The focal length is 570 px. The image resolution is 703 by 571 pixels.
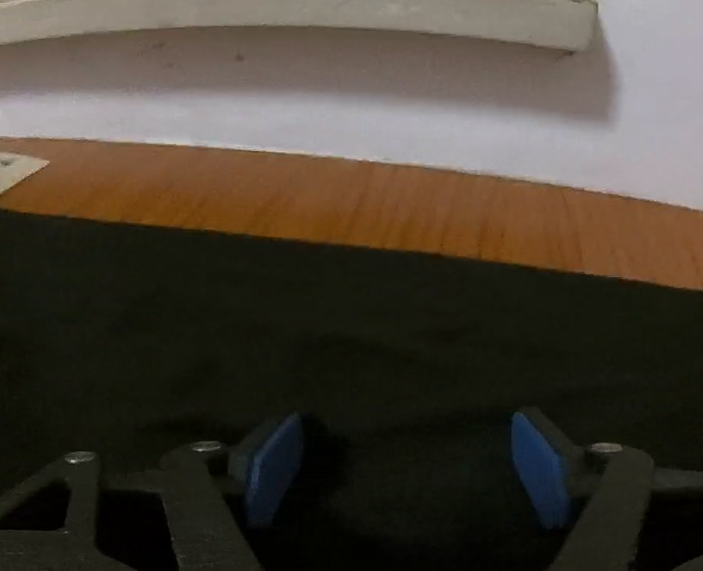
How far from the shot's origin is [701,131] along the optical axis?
0.272m

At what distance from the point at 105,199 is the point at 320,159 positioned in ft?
0.409

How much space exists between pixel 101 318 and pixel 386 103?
19.1cm

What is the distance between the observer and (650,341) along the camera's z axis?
192 mm

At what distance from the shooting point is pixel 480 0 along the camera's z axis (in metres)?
0.239

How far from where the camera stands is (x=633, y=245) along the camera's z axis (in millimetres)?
260

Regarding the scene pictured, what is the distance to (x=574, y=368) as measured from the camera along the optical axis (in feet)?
0.609

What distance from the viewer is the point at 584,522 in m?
0.069

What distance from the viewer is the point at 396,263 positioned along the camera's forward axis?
9.22 inches

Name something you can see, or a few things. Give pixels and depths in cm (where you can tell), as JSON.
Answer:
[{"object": "stone window sill", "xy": [239, 5]}, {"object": "black garment", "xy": [316, 340], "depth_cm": 20.4}, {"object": "wooden table", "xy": [472, 215], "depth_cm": 28.1}]

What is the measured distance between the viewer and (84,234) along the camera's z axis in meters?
0.258

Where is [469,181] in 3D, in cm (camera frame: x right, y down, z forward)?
(6.3, -5.6, 31.1)

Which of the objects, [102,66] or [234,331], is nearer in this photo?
[234,331]

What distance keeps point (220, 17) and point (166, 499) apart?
0.842 feet

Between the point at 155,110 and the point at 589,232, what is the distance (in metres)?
0.271

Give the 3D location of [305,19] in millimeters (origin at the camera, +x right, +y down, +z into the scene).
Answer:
(-24, -128, 263)

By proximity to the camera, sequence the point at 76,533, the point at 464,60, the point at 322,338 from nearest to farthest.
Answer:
1. the point at 76,533
2. the point at 322,338
3. the point at 464,60

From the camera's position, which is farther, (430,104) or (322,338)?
(430,104)
